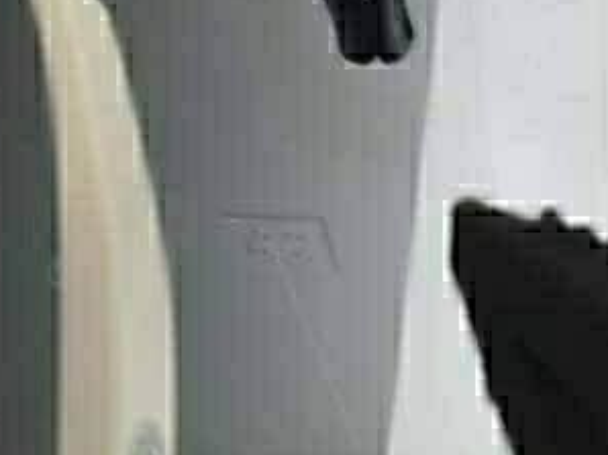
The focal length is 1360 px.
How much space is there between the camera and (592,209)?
113.5 cm

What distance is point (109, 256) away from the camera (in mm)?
215

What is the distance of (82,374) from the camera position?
219mm

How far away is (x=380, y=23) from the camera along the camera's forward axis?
2.031 ft

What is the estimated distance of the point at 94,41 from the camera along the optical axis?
0.225 metres

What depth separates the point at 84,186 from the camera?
219 mm
